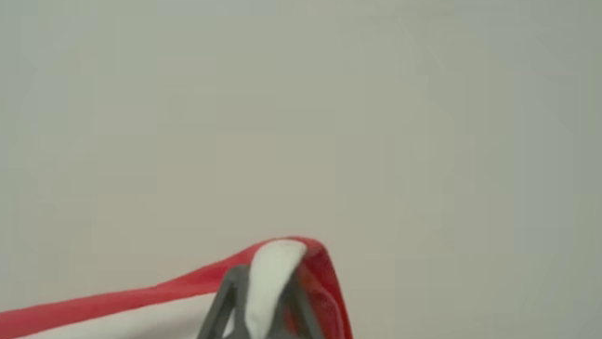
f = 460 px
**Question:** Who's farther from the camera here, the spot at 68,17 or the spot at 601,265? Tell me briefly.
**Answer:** The spot at 68,17 is deeper.

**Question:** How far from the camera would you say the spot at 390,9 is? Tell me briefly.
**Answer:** Roughly 312 mm from the viewpoint.

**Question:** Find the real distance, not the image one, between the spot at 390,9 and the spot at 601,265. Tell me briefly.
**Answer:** Around 206 mm.

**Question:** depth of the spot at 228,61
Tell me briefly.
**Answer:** 316 mm or so.

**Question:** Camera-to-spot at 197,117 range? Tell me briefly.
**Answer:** The camera is 313 mm from the spot at 197,117.

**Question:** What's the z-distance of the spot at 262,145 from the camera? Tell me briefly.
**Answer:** It's 305 mm away.

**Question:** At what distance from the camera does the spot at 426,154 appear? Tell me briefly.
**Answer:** It's about 295 mm away.

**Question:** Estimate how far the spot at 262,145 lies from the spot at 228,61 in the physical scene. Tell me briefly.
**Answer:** It's about 60 mm.

